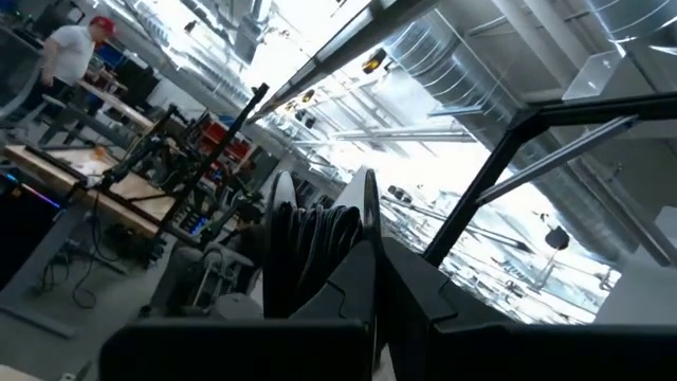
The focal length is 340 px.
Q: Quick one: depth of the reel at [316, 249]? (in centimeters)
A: Somewhere near 11.8 centimeters.
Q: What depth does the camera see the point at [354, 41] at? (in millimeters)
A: Its depth is about 2194 millimeters.
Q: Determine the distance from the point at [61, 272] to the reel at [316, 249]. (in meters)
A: I get 2.977 meters.
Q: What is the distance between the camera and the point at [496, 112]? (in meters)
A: I'd estimate 2.780 meters.
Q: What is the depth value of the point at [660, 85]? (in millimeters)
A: Roughly 1449 millimeters from the viewpoint.
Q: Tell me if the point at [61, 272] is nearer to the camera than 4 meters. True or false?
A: True.
